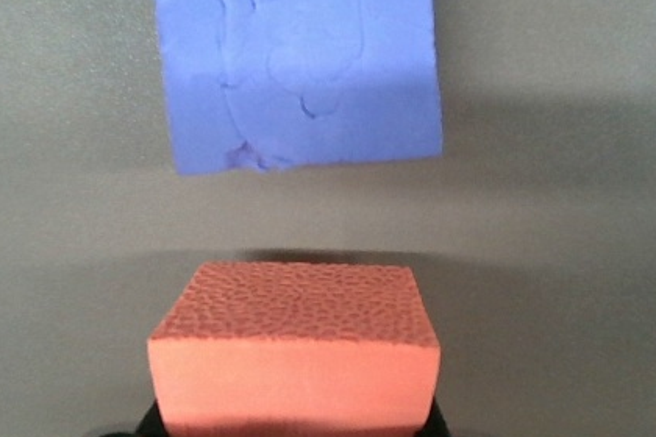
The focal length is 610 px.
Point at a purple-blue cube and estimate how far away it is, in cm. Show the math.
Pixel: (292, 30)
Edges: (159, 42), (433, 19)
Size in pixels = sqrt((433 - 159)^2 + (42 - 19)^2) = 275 px
True size: about 6.0 cm
Depth = focal length * true size / size in pixels = 610 * 6.0 / 275 = 13.3 cm
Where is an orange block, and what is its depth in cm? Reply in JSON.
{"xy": [295, 348], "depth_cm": 11.9}
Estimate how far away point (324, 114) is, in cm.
13.6
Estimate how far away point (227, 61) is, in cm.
13.5
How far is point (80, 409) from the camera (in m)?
0.22
